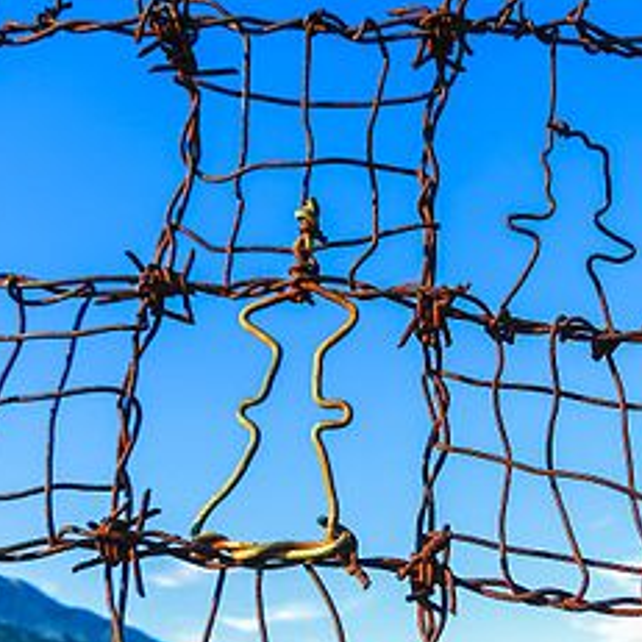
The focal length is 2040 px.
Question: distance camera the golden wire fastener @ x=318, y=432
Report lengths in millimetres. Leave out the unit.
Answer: 795

